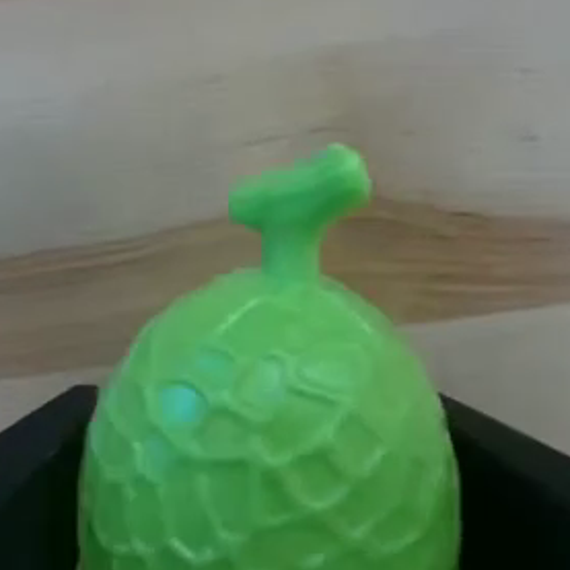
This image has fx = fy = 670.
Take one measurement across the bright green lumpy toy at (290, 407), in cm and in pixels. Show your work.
Physical size ~ 4.1 cm
Edge pixels: (99, 407), (439, 407)
Apparent size = 439 - 99 = 340 px
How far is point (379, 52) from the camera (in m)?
0.102
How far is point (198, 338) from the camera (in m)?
0.077
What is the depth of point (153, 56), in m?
0.102
